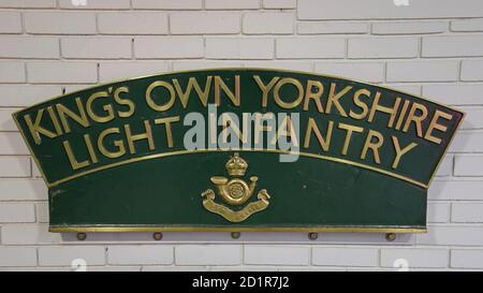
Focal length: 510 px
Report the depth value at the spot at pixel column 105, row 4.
154 centimeters

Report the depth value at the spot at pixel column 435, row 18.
154 centimeters

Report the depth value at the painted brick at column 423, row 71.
156 centimeters

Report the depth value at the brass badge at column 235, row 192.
156 centimeters

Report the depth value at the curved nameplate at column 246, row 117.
154 centimeters

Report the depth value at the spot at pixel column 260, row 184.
157 centimeters

